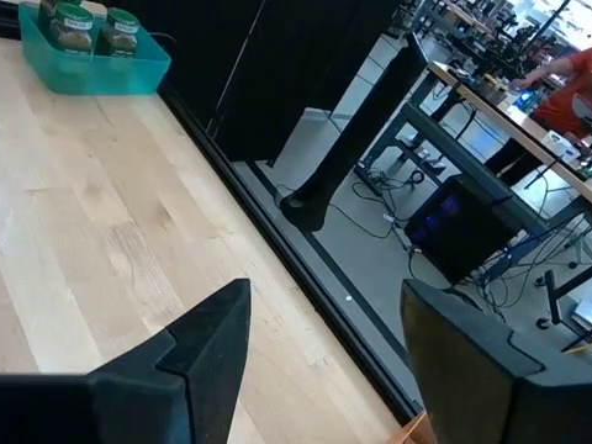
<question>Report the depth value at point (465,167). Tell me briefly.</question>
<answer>It's about 2.35 metres away.</answer>
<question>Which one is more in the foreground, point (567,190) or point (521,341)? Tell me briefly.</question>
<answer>Point (521,341) is closer to the camera.</answer>
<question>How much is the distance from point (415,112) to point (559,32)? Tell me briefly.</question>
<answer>My estimate is 1.28 metres.</answer>
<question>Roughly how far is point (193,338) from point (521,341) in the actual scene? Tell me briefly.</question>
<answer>They're about 0.06 metres apart.</answer>
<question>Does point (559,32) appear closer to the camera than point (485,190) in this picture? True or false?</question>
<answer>false</answer>
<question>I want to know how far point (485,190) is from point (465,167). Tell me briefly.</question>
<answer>The distance is about 0.19 metres.</answer>
